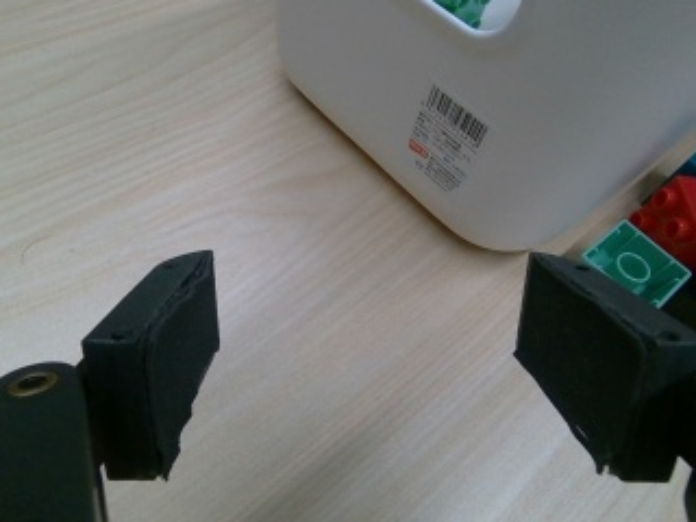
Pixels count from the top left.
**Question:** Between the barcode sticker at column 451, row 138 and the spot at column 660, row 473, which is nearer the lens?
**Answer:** spot at column 660, row 473

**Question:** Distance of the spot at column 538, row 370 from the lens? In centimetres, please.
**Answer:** 9.7

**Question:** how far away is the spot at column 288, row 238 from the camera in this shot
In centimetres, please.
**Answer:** 19.4

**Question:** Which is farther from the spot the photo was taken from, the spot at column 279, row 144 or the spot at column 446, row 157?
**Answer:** spot at column 279, row 144

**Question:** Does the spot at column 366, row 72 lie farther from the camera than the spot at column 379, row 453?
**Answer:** yes

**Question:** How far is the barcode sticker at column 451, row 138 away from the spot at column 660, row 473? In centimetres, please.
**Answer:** 11.7

